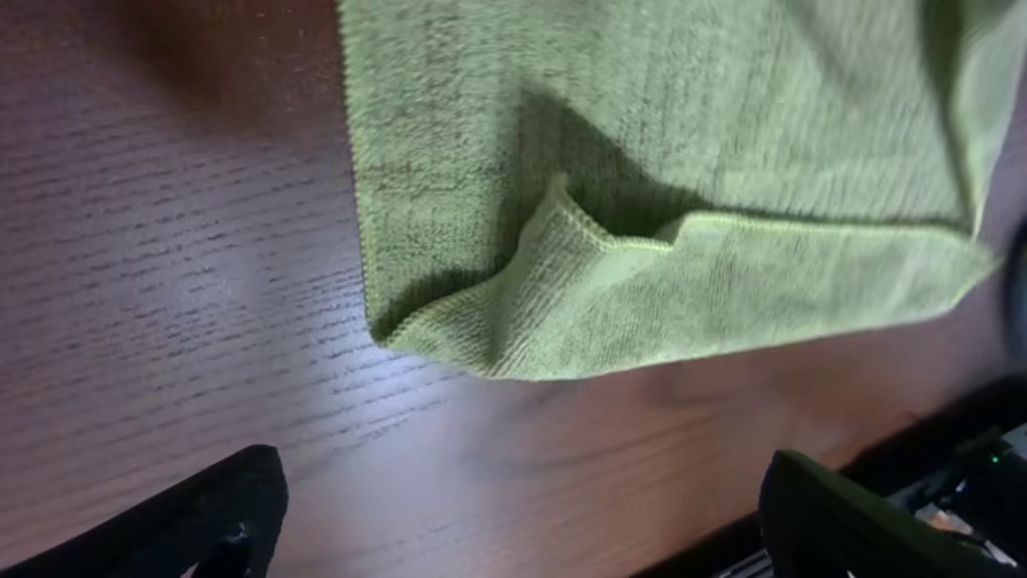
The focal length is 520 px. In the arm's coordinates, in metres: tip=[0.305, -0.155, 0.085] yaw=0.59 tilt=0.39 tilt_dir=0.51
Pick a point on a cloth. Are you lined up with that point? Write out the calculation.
Cloth: at (671, 177)
Spot straight below the gripper: (403, 262)
Error right in the picture ≈ 0.102 m
Error up in the picture ≈ 0.021 m
Picture right, in the arm's axes = (cos(yaw), sin(yaw)) = (cos(0.59), sin(0.59)) = (0.831, 0.556)
Picture up, in the arm's axes = (-sin(yaw), cos(yaw)) = (-0.556, 0.831)
Move = error right · picture right + error up · picture up = 0.102 · (0.831, 0.556) + 0.021 · (-0.556, 0.831) = (0.073, 0.074) m
New position = tip + move = (0.305, -0.155) + (0.073, 0.074) = (0.378, -0.081) m
Length of the move = √(0.073² + 0.074²) = 0.104 m
Lined up (within 0.02 m)? 0.104 ≥ 0.02, so no
